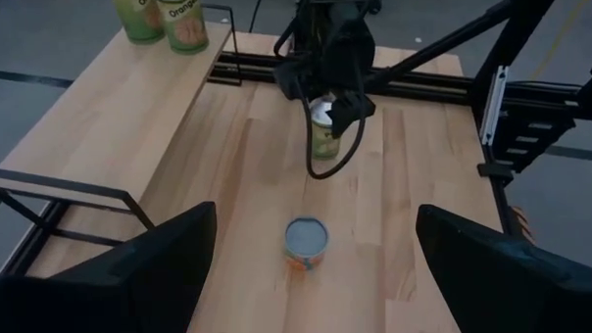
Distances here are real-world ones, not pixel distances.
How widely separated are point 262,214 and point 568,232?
1653 mm

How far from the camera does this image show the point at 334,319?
17.30 inches

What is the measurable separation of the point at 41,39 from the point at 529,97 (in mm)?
2925

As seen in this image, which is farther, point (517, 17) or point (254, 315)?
point (517, 17)

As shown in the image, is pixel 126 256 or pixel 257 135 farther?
pixel 257 135

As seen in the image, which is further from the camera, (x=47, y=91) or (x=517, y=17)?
(x=47, y=91)

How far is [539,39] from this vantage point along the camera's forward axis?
2318 mm

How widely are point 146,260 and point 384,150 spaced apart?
592 mm

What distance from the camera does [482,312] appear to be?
0.253 ft

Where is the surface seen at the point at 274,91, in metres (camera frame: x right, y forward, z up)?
(-0.047, 0.709, 0.168)

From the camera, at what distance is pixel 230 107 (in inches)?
26.74

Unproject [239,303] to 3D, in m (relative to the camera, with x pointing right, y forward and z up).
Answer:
(-0.080, 0.449, -0.194)

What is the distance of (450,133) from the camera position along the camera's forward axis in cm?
64.8

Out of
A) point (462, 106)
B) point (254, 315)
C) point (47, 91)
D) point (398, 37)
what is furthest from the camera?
point (398, 37)

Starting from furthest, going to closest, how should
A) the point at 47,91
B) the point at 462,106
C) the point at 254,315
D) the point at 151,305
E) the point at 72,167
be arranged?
the point at 47,91, the point at 462,106, the point at 254,315, the point at 72,167, the point at 151,305

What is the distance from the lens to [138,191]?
14.94 inches

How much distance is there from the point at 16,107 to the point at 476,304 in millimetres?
2506

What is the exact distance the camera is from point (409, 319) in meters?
0.442

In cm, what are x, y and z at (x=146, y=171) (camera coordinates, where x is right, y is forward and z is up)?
(-18.8, 39.7, -0.7)

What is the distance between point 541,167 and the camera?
1.693 m

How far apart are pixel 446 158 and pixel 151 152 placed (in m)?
0.519

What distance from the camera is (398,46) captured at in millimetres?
2242

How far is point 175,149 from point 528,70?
241.4cm
